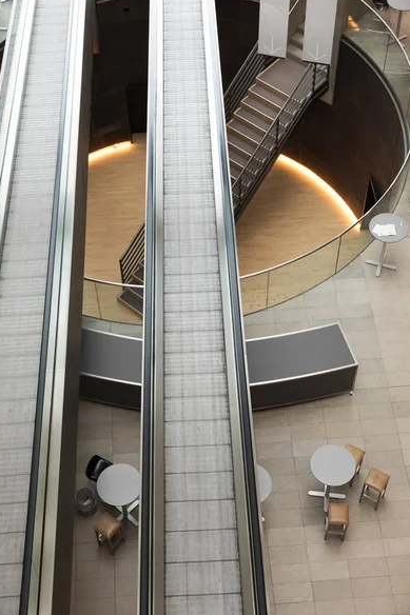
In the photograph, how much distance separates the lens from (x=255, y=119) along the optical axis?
1811 cm

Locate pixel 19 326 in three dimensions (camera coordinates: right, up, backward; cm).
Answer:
(-252, -26, -1012)

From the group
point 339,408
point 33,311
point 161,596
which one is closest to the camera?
point 161,596

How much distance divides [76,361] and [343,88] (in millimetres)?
11633

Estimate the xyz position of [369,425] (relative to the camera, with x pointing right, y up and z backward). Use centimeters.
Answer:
(264, -190, -1196)

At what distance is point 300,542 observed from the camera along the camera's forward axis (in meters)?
10.9

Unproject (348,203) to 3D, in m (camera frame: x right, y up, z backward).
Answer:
(4.05, 2.93, -21.05)

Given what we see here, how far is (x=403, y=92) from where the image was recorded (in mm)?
16546

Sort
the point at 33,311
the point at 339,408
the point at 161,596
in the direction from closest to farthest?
the point at 161,596
the point at 33,311
the point at 339,408

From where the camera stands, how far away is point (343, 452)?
1104 cm

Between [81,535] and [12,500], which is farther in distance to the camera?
[81,535]

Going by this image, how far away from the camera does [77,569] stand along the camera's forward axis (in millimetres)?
10707

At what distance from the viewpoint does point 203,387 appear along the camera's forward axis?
9.66 m

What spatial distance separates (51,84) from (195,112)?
274cm

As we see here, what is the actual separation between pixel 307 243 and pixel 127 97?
22.4 feet

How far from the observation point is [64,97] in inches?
502

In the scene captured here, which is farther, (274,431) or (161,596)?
(274,431)

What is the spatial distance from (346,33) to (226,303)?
10.1m

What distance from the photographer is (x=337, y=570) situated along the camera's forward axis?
1062cm

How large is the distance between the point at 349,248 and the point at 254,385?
11.8 ft

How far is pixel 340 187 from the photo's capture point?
21.1m

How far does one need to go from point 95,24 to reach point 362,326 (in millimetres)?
9938
